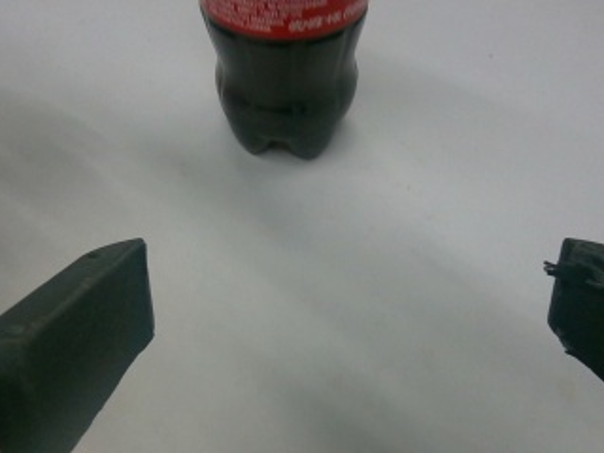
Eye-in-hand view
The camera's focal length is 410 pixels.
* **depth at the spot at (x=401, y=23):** 10.4 inches
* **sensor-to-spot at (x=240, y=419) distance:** 5.3 inches
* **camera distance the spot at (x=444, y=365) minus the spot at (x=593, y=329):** 2.6 inches
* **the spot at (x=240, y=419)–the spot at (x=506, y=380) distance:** 3.6 inches
